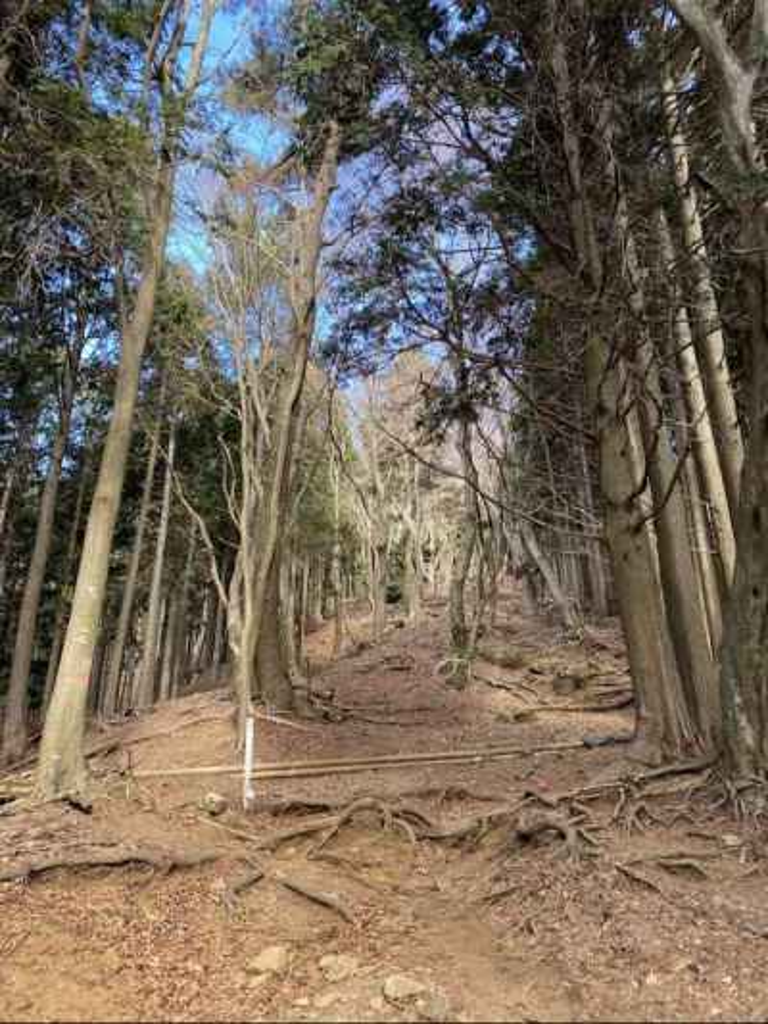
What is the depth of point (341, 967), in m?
2.933
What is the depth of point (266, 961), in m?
3.008
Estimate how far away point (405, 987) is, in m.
2.596
